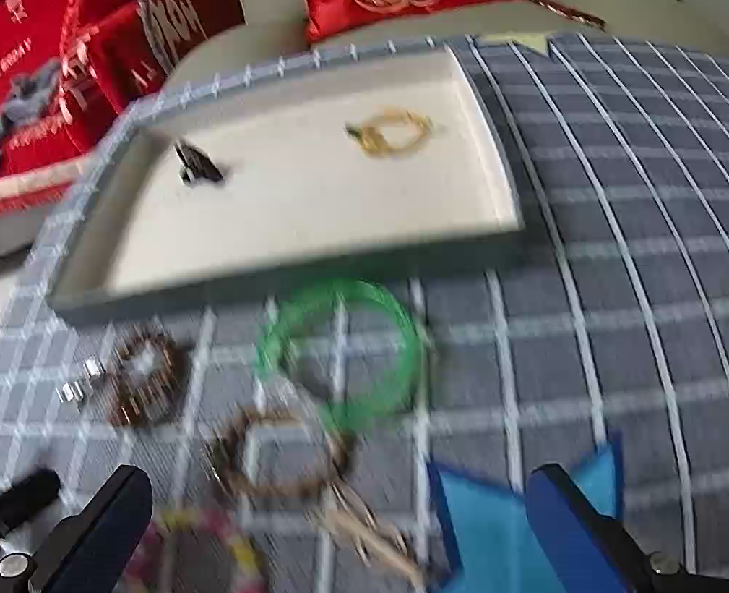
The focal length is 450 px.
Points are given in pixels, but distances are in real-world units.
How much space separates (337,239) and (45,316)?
245 mm

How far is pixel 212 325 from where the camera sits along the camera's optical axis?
24.0cm

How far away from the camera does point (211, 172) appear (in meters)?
0.308

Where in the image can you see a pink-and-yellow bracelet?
[204, 573]

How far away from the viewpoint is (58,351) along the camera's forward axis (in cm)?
26.3

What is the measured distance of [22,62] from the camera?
112.1 centimetres

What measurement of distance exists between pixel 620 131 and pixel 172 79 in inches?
26.13

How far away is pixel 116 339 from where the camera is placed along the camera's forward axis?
0.829 ft

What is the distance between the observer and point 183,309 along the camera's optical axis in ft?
0.800

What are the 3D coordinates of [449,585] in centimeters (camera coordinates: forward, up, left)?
(14.3, -10.9, -3.4)

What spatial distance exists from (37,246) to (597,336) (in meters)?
0.461

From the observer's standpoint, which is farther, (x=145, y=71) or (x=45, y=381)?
(x=145, y=71)

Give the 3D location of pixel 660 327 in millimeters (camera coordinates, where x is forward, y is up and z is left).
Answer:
(184, -11, -146)

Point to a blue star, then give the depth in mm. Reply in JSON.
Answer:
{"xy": [501, 586], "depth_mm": 138}

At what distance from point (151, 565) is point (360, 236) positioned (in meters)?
0.206

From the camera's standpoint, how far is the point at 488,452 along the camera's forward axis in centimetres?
17.1

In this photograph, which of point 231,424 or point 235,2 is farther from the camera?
point 235,2

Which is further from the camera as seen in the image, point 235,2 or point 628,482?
point 235,2

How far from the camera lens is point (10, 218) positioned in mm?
1018

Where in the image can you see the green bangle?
(341, 348)
